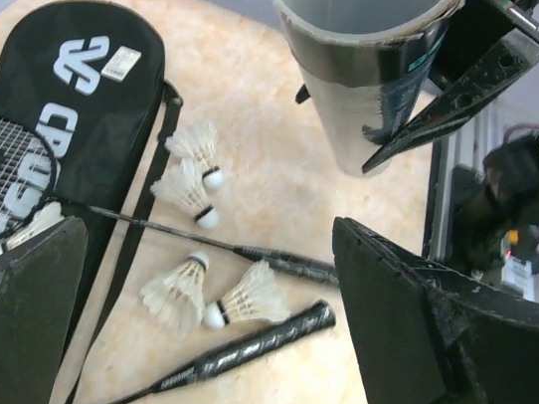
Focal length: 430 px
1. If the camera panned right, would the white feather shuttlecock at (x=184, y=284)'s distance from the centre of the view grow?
Yes.
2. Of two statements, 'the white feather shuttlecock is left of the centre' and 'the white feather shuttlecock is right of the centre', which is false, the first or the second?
The second.
